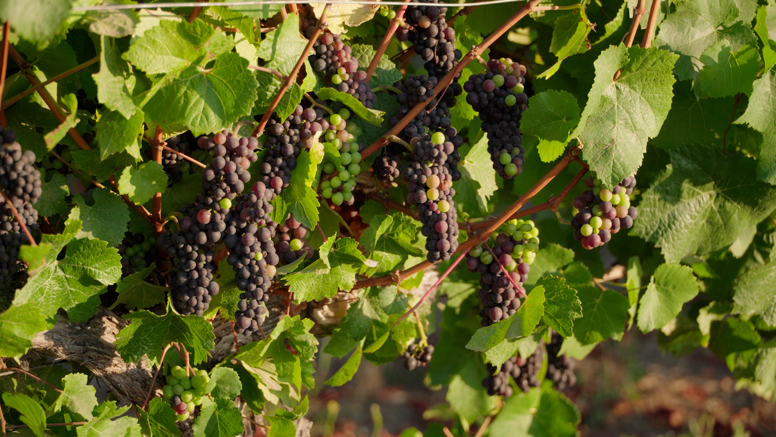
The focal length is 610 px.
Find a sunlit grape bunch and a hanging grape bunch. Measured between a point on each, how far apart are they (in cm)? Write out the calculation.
Sunlit grape bunch: at (603, 211), depth ≈ 58.3 cm
Hanging grape bunch: at (500, 113), depth ≈ 58.6 cm
Difference in the image plane ≈ 13.5 cm
Depth difference = 58.6 − 58.3 = 0.3 cm
Distance = √(difference in the image plane² + depth difference²) = √(13.5² + 0.3²) = 13.5 cm
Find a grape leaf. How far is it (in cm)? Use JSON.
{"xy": [624, 109], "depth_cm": 57.4}
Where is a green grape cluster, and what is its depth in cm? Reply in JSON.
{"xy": [184, 389], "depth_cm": 58.7}
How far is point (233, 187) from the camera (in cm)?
50.3
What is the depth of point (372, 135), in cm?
58.9
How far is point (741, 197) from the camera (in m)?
0.73
